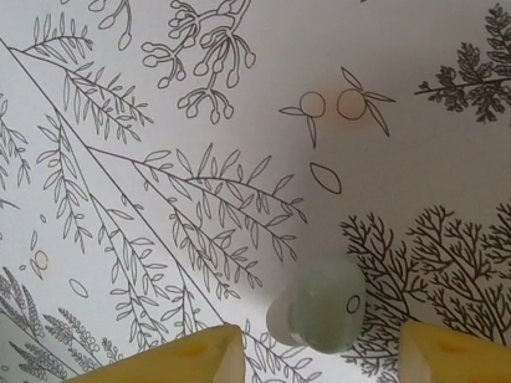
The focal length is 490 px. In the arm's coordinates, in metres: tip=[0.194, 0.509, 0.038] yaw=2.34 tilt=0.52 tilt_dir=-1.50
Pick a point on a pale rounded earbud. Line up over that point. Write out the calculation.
Pale rounded earbud: at (317, 306)
Where the gripper would land: (338, 323)
Error right in the image ≈ -0.004 m
Error up in the image ≈ 0.003 m
Image right, in the arm's axes = (cos(yaw), sin(yaw)) = (cos(2.34), sin(2.34)) = (-0.696, 0.718)
Image up, in the arm's axes = (-sin(yaw), cos(yaw)) = (-0.718, -0.696)
Move = error right * image right + error up * image up = -0.004 * (-0.696, 0.718) + 0.003 * (-0.718, -0.696) = (0.001, -0.005) m
Target = tip + move = (0.194, 0.509) + (0.001, -0.005) = (0.195, 0.504) m
Distance to move = sqrt(0.001^2 + (-0.005)^2) = 0.005 m
Lined up to begin with (within 0.02 m)? 0.005 < 0.02, so yes
